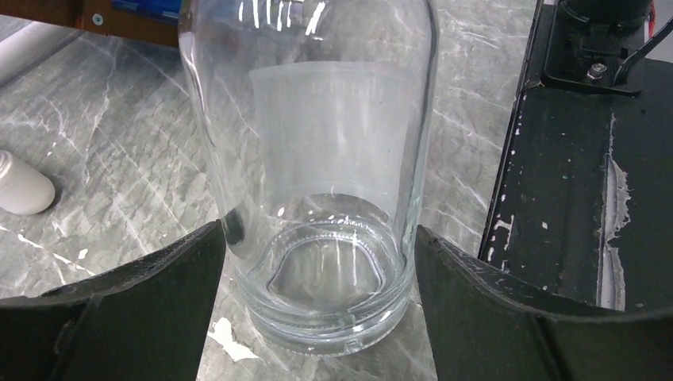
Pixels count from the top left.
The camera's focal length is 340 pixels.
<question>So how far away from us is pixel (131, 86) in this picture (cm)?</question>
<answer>roughly 33.9 cm</answer>
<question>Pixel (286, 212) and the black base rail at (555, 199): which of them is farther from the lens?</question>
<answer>the black base rail at (555, 199)</answer>
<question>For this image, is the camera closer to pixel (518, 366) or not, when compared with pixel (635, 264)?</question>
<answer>yes</answer>
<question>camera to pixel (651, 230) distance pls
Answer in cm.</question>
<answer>roughly 20.4 cm</answer>
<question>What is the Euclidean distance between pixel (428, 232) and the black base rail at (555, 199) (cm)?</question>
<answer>roughly 14.3 cm</answer>
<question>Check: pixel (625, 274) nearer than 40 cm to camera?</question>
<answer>yes</answer>
